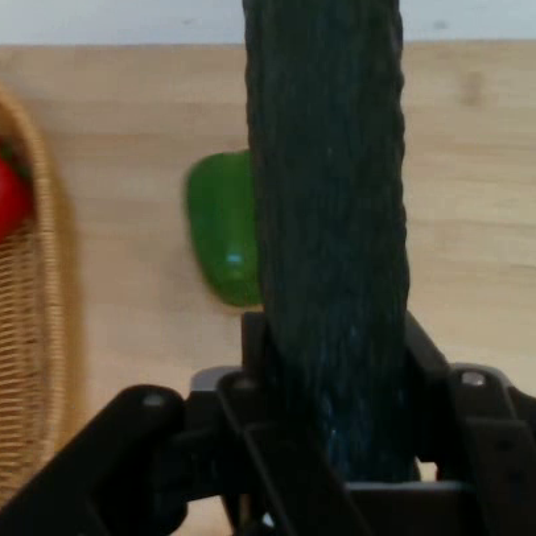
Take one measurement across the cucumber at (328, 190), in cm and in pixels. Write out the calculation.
Real size ≈ 2.7 cm
Edge pixels: (255, 193), (401, 189)
Size in the image = √((401 - 255)² + (193 - 189)²) = 146 px
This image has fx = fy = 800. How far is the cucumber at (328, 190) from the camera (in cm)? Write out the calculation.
Depth = focal length · real size / size in the image = 800 · 2.7 / 146 = 14.8 cm
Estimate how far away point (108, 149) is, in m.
0.557
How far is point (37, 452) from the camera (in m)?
0.486
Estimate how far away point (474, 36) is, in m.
0.507
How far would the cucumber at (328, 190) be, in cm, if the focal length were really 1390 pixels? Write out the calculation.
Depth = focal length · real size / size in the image = 1390 · 2.7 / 146 = 25.7 cm
